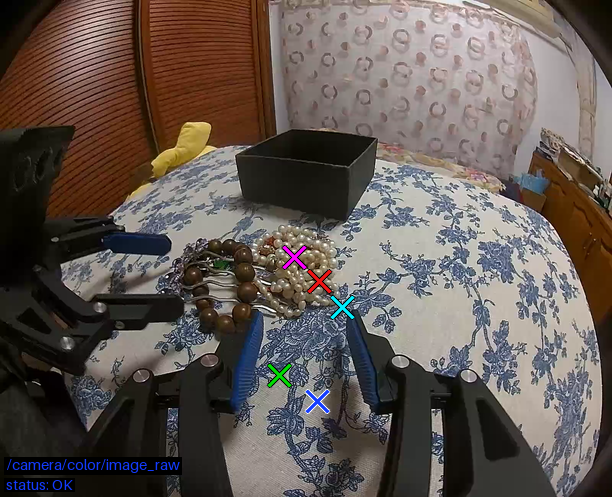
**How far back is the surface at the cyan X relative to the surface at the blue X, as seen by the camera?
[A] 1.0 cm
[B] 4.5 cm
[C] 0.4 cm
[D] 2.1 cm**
[B]

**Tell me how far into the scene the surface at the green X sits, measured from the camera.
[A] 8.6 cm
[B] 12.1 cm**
[B]

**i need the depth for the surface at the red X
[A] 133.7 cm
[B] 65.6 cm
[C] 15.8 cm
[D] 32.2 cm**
[C]

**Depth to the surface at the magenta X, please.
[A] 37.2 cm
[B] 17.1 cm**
[B]

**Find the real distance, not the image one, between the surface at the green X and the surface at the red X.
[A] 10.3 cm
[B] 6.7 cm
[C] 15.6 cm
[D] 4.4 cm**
[B]

